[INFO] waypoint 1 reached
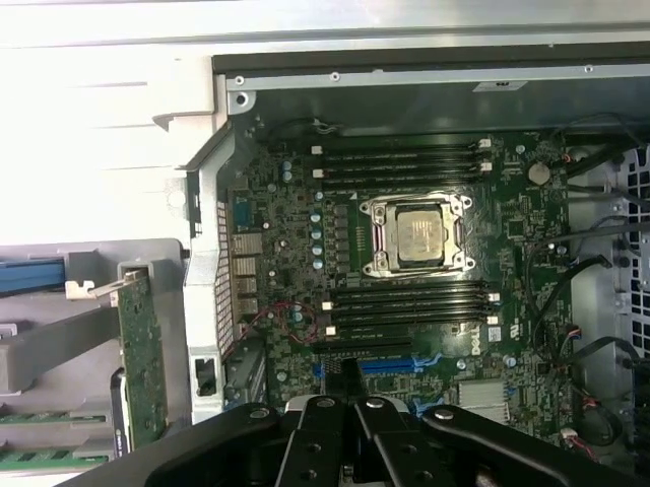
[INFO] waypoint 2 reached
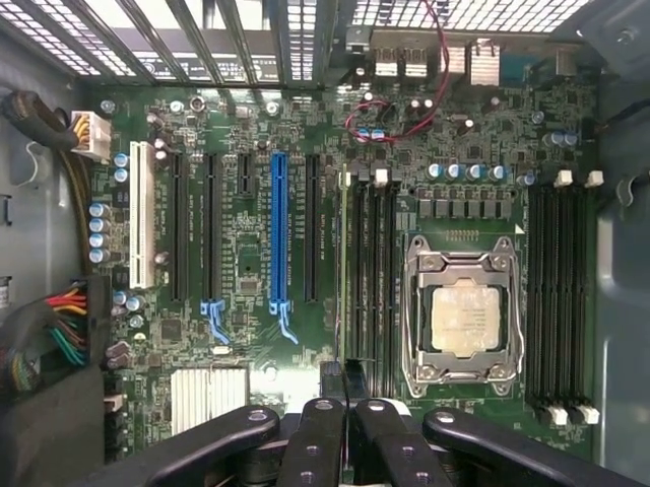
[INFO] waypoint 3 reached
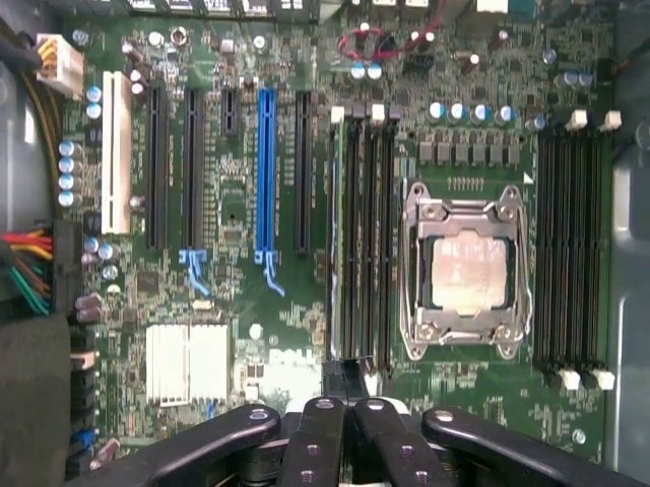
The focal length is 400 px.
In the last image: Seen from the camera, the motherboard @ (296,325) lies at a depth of 23 cm.
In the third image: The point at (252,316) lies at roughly 23 cm from the camera.
